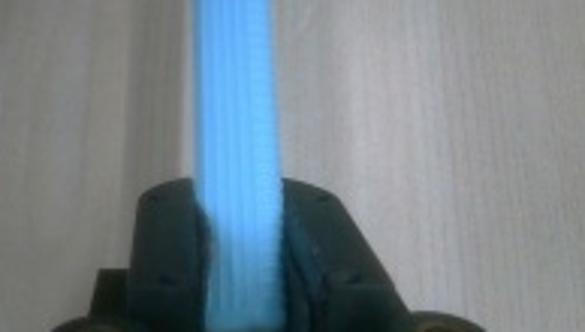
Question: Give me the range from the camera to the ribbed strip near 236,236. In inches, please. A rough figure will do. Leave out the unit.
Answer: 3

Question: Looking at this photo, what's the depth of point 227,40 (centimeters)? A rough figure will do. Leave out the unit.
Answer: 9

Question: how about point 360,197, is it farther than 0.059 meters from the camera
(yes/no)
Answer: yes

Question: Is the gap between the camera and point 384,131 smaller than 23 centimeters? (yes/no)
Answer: yes

